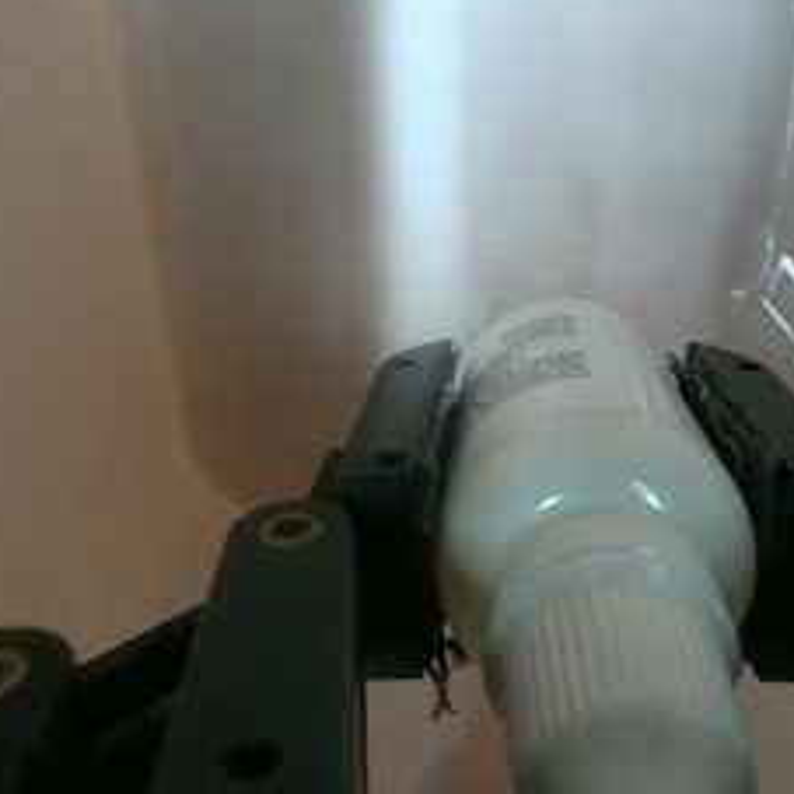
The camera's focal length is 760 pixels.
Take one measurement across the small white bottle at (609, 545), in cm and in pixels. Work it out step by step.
Physical size ≈ 3.0 cm
Endpoints: (438, 545), (750, 545)
Apparent size = 750 - 438 = 312 px
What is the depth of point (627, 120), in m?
0.119
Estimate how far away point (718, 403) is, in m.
0.088
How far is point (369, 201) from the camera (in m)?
0.124
